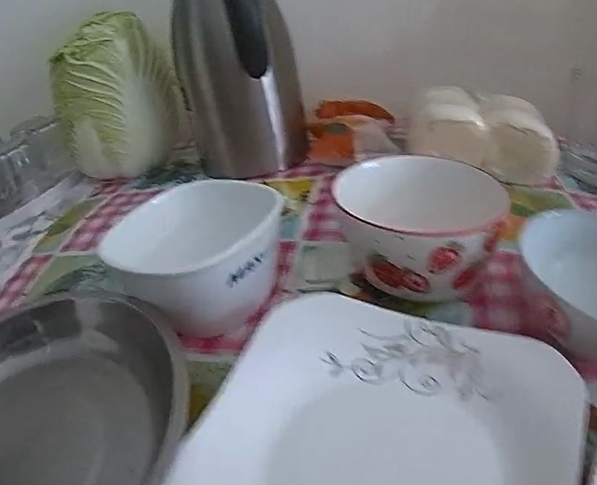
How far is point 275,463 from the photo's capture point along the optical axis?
18.7 cm

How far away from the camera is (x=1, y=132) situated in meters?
0.711

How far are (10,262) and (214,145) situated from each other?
253mm

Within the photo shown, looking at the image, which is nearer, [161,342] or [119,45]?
[161,342]

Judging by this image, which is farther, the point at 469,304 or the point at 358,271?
the point at 358,271

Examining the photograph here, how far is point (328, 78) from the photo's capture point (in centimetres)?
60.3

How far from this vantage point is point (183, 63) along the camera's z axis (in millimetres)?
447

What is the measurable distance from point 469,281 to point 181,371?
0.175 metres

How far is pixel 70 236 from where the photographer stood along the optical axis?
17.23 inches

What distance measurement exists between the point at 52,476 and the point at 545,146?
46.3cm

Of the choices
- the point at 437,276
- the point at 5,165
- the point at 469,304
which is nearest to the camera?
the point at 437,276

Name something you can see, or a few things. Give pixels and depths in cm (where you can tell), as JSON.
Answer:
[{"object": "round steel plate", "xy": [33, 435], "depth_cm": 22.2}, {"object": "steel thermos", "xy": [237, 57]}, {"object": "strawberry bowl", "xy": [422, 224]}, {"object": "white square plate", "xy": [374, 450], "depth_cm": 18.8}, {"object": "white bowl", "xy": [196, 257]}, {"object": "cabbage", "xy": [114, 94], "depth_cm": 46.6}]

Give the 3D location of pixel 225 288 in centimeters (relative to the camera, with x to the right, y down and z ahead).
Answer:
(-4.1, 2.6, 25.2)

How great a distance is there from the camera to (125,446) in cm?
21.0

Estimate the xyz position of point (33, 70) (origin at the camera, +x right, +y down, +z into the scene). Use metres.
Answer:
(-0.424, -0.327, 0.643)

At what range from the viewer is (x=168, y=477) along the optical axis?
0.525 ft

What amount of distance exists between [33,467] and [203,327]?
0.438 feet

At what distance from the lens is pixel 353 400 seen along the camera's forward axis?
0.213 meters
